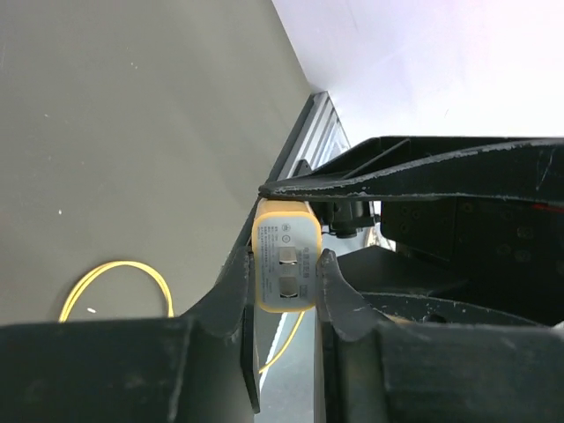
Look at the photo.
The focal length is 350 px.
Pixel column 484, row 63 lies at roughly 62.6 cm from the camera.
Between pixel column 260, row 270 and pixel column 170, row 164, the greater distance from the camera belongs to pixel column 170, row 164.
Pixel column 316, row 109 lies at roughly 72.4 cm from the camera.
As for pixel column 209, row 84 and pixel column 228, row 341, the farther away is pixel column 209, row 84.
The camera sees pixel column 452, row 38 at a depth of 60.8 cm.
